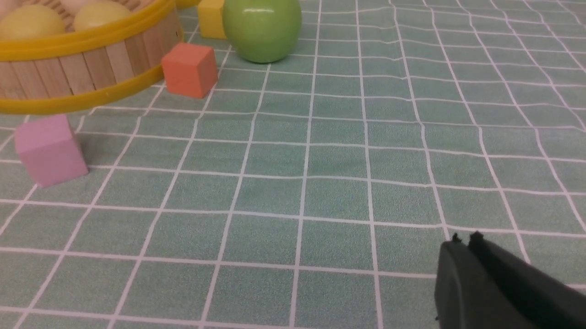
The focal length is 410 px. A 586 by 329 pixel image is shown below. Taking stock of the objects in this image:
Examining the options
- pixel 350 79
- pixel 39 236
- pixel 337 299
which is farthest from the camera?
pixel 350 79

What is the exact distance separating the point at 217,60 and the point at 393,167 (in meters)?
0.23

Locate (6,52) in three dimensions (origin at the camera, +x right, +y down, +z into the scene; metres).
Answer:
(-0.227, -0.092, 0.318)

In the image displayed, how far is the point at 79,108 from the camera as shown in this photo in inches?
14.49

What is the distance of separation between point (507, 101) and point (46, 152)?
373mm

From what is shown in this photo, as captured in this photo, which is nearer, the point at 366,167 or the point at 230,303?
the point at 230,303

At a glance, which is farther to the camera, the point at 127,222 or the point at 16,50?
the point at 16,50

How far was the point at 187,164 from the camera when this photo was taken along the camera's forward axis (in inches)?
12.55

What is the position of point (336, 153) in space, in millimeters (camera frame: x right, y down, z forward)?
(27, -15, 323)

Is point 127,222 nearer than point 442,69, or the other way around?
point 127,222

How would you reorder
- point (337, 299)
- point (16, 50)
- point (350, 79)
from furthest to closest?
point (350, 79) → point (16, 50) → point (337, 299)

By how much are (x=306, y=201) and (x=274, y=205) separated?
2.2cm

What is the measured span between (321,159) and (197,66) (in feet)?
0.47

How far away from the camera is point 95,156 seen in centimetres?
32.6

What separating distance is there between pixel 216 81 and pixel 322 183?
17.3 cm

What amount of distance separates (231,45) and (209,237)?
230 mm

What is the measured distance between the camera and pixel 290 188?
0.970ft

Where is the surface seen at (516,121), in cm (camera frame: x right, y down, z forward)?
(18.0, -4.2, 35.1)

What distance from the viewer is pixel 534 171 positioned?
0.30 m

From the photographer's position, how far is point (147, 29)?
1.228ft

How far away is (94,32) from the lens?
34.4cm

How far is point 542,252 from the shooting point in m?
0.25

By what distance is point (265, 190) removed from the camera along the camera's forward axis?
29.5 centimetres
